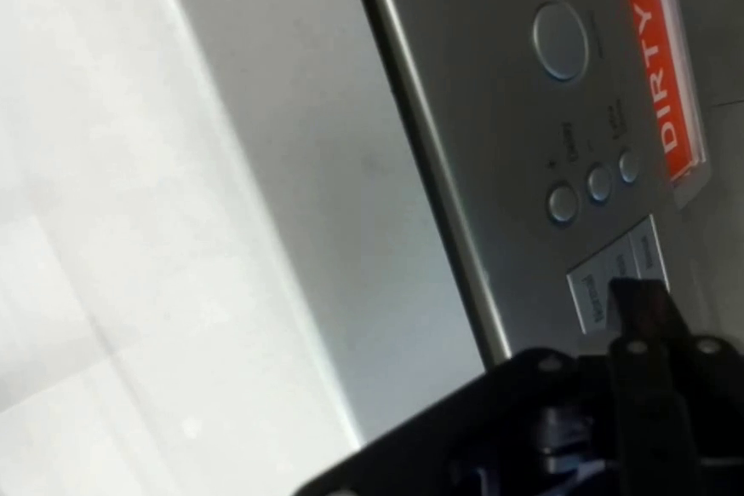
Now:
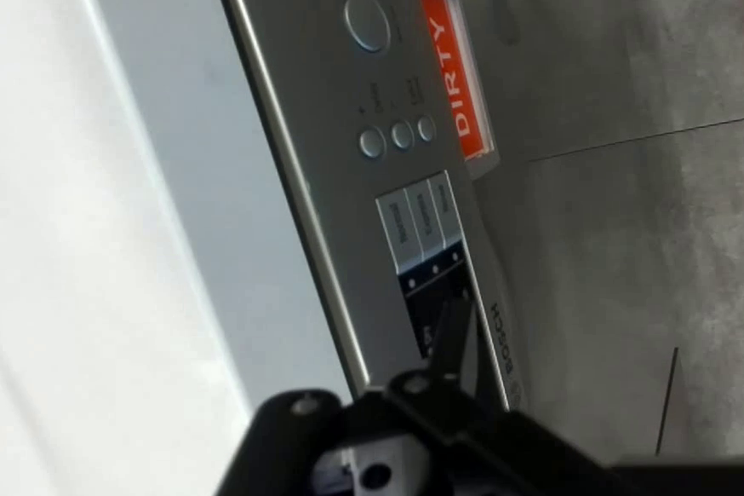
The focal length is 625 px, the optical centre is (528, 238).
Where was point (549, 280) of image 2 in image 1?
[736, 237]
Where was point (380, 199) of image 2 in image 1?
[572, 274]
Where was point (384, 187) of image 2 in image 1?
[577, 256]
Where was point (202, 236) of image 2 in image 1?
[361, 377]
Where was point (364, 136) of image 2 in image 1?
[555, 196]
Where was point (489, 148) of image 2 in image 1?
[699, 159]
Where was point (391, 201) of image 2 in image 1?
[585, 273]
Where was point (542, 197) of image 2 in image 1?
[734, 145]
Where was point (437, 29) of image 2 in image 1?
[643, 17]
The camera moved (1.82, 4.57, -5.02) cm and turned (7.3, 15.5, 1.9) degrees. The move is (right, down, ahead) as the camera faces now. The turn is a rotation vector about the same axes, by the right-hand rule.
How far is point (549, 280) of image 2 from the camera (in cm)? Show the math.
Same point in image 1: (736, 237)
Lens distortion: small
With the camera's turn undone = (736, 237) rotated by (-7.3, -15.5, -1.9) degrees = (562, 312)
Shift in y = 312 - 280 = 32 px
Pixels from centre = 312 - 238 = 74 px
Depth = (focal length * move down - pixels from centre * move ahead) / shift = (625 * 4.57 - 74 * (-5.02)) / 32 = (2856.25 - (-371.48)) / 32 = 3227.73 / 32 = 100.9 cm
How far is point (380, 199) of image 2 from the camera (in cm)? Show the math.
Same point in image 1: (572, 274)
Lens distortion: small
With the camera's turn undone = (572, 274) rotated by (-7.3, -15.5, -1.9) degrees = (403, 358)
Shift in y = 358 - 199 = 159 px
Pixels from centre = 358 - 238 = 120 px
Depth = (focal length * move down - pixels from centre * move ahead) / shift = (625 * 4.57 - 120 * (-5.02)) / 159 = (2856.25 - (-602.4)) / 159 = 3458.65 / 159 = 21.8 cm
